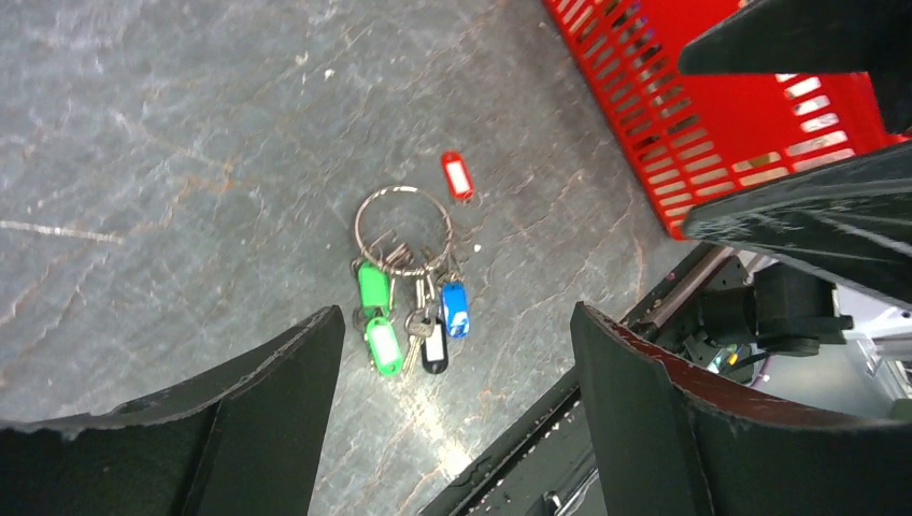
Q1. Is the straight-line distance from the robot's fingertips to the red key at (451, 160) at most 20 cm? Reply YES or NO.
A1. NO.

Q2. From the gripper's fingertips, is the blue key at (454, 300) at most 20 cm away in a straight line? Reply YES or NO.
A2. NO.

